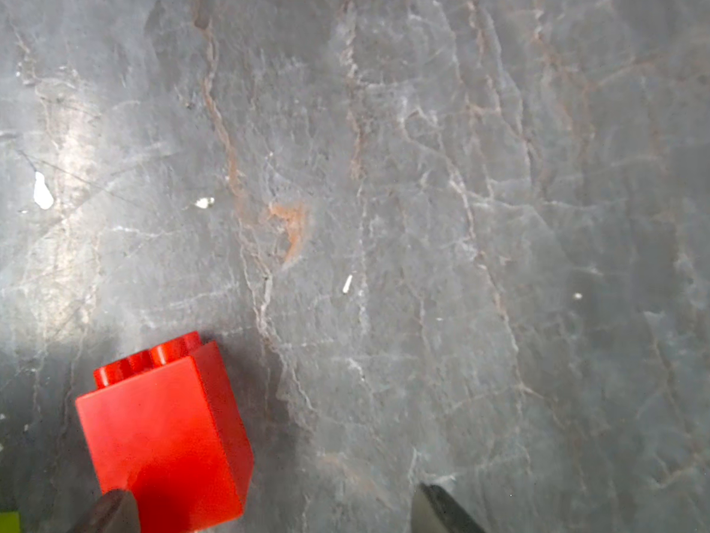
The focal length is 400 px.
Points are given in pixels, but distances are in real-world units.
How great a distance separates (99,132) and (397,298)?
11.0 centimetres

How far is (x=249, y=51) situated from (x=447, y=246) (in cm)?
8.8

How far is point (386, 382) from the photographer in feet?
0.432

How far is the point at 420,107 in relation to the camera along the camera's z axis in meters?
0.138

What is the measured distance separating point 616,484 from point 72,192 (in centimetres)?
19.3

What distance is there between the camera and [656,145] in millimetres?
150

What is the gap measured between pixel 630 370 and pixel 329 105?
12.2 centimetres

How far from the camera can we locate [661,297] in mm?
148

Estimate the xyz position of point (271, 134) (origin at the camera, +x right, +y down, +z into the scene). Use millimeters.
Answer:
(-28, -40, 130)

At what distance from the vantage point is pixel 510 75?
144mm

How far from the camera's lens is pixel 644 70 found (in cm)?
15.1

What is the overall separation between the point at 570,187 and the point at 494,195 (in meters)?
0.024

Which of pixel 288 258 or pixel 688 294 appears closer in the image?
pixel 288 258

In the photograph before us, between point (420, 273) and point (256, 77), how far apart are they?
0.262 feet

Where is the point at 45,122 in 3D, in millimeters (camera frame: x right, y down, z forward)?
(-103, -45, 117)

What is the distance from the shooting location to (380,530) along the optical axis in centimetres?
12.9

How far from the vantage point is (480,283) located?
0.454 feet

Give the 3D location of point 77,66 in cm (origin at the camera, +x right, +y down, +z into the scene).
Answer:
(-9.2, -6.2, 12.0)

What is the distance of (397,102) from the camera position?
137 millimetres

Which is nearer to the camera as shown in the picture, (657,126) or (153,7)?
(153,7)
